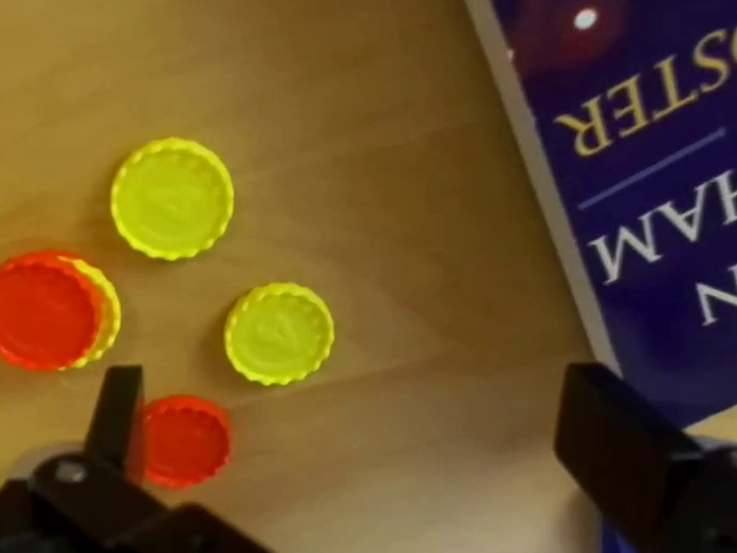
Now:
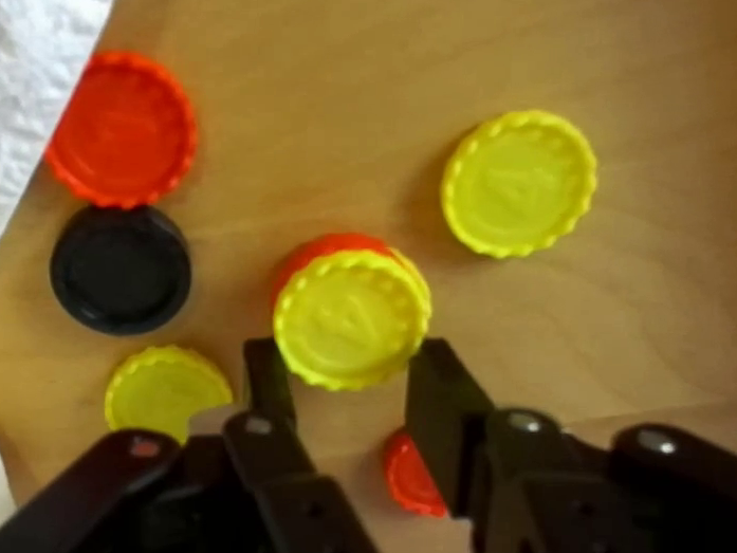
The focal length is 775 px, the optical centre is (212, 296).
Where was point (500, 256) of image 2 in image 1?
[172, 259]
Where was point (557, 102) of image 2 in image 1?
[189, 130]
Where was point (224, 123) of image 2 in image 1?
out of view
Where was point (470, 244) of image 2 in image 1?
[145, 251]
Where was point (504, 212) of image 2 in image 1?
[166, 222]
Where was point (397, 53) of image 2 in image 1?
[46, 101]
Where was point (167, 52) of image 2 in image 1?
out of view
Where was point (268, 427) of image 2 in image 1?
on the gripper
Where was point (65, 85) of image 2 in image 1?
out of view
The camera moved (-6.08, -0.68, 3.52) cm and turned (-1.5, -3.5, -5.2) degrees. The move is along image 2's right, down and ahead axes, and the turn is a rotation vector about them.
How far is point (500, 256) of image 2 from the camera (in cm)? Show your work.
In image 1: (172, 259)
Lens distortion: small
Corrected for the turn = (172, 259) rotated by (1.5, 3.5, 5.2) degrees = (224, 237)
Shift in x = 224 - 500 = -276 px
Pixels from centre = 224 - 212 = 12 px
Depth = (focal length * move right - pixels from centre * move ahead) / shift = (775 * (-6.08) - 12 * 3.52) / (-276) = (-4712 - 42.24) / (-276) = -4754.24 / (-276) = 17.2 cm
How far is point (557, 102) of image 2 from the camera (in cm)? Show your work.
In image 1: (189, 130)
Lens distortion: small
Corrected for the turn = (189, 130) rotated by (1.5, 3.5, 5.2) degrees = (252, 109)
Shift in x = 252 - 557 = -305 px
Pixels from centre = 252 - 212 = 40 px
Depth = (focal length * move right - pixels from centre * move ahead) / shift = (775 * (-6.08) - 40 * 3.52) / (-305) = (-4712 - 140.8) / (-305) = -4852.8 / (-305) = 15.9 cm
